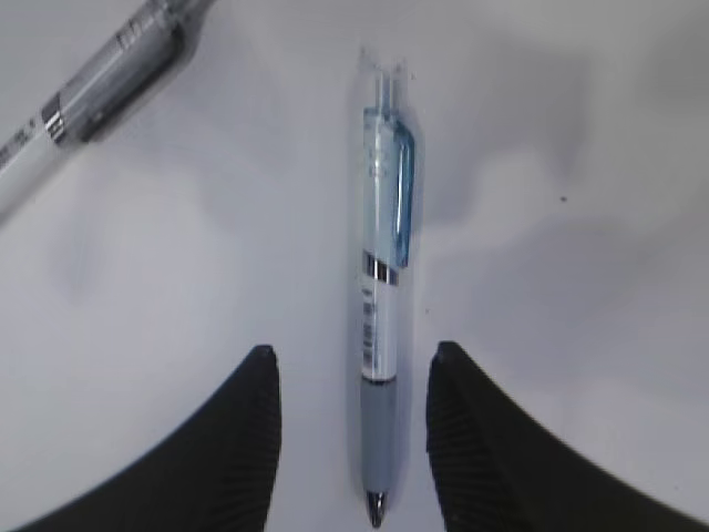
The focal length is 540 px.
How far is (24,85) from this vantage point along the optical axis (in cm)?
16.4

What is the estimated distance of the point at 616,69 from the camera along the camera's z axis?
0.546 ft

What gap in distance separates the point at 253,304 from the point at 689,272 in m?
0.144

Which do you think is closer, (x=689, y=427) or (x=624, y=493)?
(x=624, y=493)

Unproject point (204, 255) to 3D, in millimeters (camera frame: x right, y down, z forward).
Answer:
(-49, 3, 176)

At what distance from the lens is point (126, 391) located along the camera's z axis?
0.608 ft

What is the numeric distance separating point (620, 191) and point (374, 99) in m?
0.083

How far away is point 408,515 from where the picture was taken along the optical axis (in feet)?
0.646

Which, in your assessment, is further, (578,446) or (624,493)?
(578,446)

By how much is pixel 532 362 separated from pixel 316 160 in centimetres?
10.0

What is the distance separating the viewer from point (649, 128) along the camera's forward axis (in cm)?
17.0

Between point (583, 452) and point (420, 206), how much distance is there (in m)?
0.106

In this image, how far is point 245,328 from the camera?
181 millimetres

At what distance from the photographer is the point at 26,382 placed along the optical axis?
0.184 m

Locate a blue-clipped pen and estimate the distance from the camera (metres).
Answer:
(381, 288), 0.174 metres

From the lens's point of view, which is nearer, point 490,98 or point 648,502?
point 648,502

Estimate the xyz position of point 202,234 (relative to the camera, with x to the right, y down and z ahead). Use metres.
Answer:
(-0.049, -0.003, 0.175)

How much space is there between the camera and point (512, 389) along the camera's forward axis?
18.8 cm
